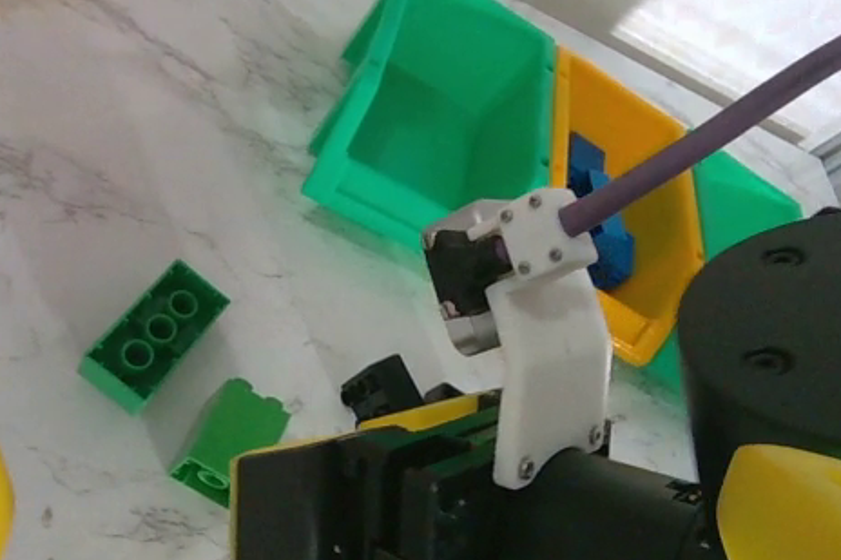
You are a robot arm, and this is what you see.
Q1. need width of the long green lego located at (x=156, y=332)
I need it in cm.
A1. Best guess: 3.0 cm.

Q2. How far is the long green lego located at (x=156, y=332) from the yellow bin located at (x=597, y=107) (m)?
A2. Just about 0.348 m.

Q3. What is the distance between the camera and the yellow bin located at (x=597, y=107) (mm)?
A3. 501 mm from the camera.

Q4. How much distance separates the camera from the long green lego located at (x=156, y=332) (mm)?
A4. Looks like 312 mm.

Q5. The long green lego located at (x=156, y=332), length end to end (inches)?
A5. 2.6 in or so.

